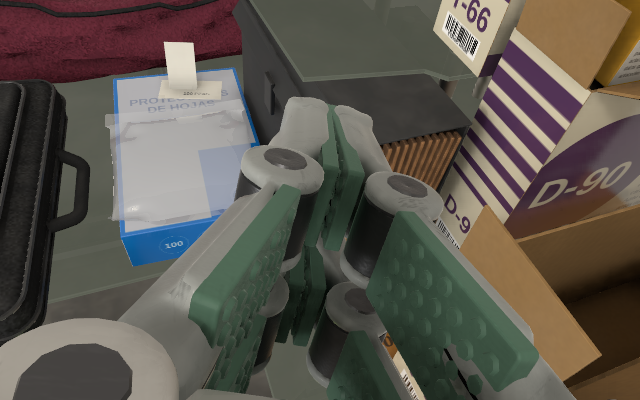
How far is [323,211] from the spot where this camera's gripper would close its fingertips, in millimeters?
33

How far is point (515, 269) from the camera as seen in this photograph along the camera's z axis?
27.7cm

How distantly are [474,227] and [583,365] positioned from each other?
10.2cm

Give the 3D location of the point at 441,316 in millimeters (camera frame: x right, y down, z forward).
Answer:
(18, 18, 69)

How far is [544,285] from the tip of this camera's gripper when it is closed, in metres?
0.19

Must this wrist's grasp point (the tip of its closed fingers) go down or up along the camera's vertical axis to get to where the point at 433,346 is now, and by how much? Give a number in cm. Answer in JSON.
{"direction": "down", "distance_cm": 2.2}

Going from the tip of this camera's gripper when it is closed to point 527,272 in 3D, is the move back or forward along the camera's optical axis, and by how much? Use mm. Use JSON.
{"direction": "forward", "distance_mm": 138}

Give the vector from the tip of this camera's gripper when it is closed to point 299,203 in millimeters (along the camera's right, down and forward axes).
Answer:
(-1, 0, -46)

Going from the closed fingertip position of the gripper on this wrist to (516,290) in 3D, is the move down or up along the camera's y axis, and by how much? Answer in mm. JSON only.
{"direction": "down", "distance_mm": 55}

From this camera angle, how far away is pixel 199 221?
0.59 metres

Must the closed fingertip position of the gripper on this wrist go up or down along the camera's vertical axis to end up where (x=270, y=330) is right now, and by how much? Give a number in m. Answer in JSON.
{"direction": "down", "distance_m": 0.027}

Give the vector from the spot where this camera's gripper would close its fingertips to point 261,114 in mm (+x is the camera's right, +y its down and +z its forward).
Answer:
(-87, -133, 571)

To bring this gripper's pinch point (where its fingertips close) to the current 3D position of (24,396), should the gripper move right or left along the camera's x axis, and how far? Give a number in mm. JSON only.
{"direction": "left", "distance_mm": 19}

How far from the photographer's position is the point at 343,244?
0.410ft

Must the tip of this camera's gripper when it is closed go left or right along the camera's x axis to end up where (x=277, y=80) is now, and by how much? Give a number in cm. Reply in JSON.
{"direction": "left", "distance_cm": 4.9}

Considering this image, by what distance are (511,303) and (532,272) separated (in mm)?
33

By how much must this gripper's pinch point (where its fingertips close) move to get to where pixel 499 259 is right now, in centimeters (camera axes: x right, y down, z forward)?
(11.7, 3.7, 16.0)

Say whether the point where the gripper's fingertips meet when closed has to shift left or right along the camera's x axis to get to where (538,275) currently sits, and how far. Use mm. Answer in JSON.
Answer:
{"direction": "right", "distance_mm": 128}

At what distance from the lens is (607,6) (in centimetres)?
34.6

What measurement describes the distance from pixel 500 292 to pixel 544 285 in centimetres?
4.1
